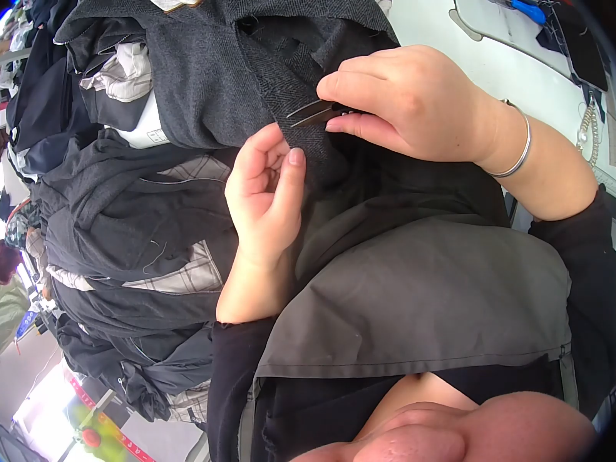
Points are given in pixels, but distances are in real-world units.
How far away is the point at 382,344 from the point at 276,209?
135 millimetres

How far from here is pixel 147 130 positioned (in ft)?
0.955

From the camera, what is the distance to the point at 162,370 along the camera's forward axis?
0.346 meters

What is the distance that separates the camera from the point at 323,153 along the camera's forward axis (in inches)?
6.93

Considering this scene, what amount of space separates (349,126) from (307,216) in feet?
0.880

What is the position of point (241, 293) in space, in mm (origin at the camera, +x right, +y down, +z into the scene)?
(-78, 73, 266)

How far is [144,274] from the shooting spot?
1.007 ft

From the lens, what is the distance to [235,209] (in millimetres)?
181

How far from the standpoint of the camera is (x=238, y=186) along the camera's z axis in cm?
17.0

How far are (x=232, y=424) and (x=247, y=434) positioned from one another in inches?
0.65

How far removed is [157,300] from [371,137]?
39.4 centimetres

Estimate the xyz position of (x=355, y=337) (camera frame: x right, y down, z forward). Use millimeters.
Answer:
(37, 82, 167)

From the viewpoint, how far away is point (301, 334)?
0.559ft

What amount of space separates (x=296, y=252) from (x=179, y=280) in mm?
215

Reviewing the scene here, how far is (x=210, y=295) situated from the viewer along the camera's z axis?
1.209 ft

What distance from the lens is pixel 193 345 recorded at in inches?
14.54

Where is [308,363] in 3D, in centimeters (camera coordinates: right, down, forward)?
(0.2, 9.5, 15.3)

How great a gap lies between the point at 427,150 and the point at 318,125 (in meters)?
0.079
